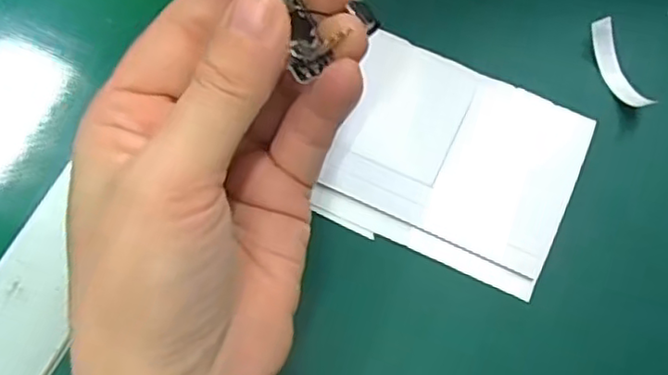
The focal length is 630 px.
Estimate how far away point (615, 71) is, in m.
0.25
